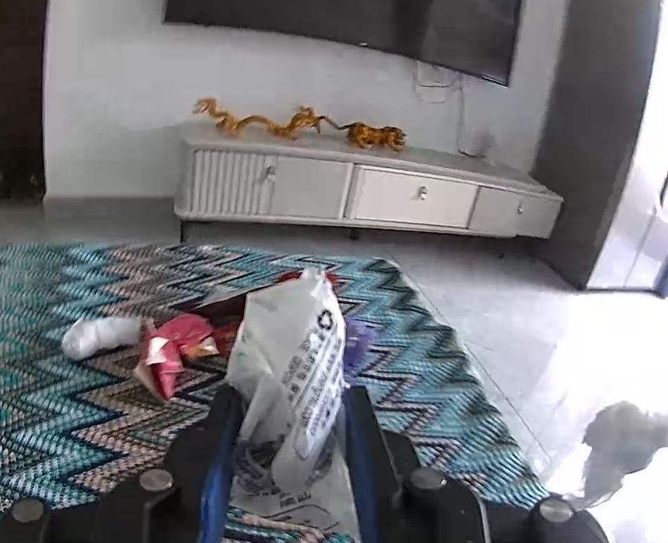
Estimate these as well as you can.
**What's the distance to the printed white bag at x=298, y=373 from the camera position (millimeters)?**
about 100 millimeters

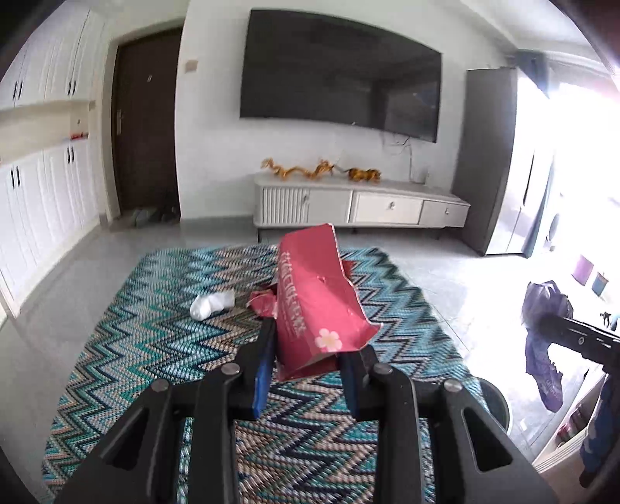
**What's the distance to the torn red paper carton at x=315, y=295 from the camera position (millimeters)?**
about 103 millimeters

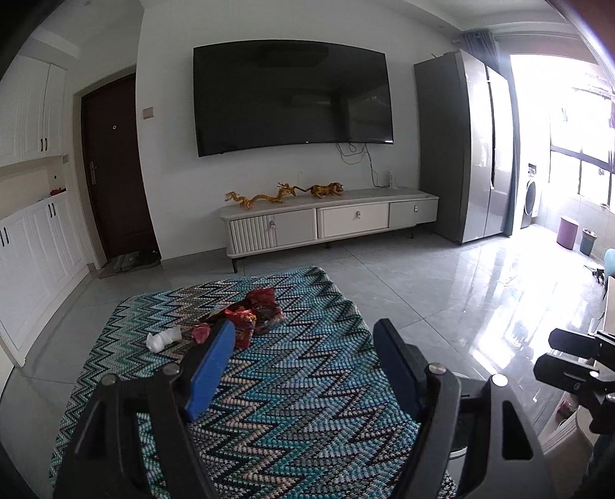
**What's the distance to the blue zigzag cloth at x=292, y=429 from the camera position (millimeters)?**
about 239 millimeters

